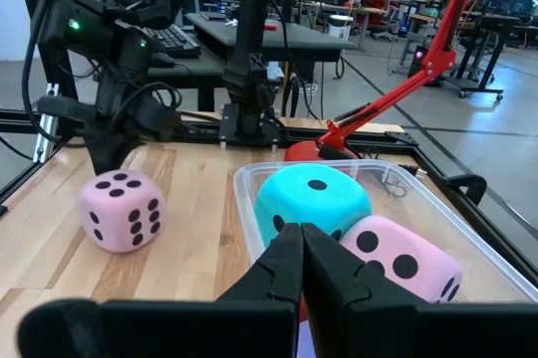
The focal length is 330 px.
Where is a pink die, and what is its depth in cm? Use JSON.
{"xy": [122, 202], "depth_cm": 36.8}
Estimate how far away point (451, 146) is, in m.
2.860
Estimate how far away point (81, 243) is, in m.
0.416
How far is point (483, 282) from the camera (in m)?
0.252
